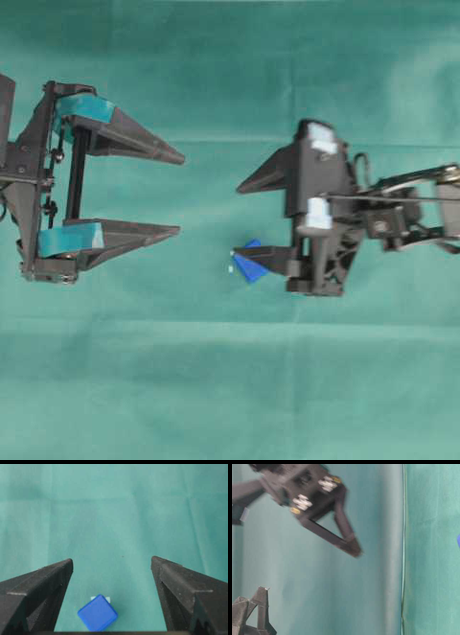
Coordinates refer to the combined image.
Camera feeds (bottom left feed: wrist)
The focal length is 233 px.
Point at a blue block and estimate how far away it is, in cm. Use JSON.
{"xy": [98, 613], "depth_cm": 27.6}
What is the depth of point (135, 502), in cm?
38.2
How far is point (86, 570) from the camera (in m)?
0.35
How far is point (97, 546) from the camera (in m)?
0.36
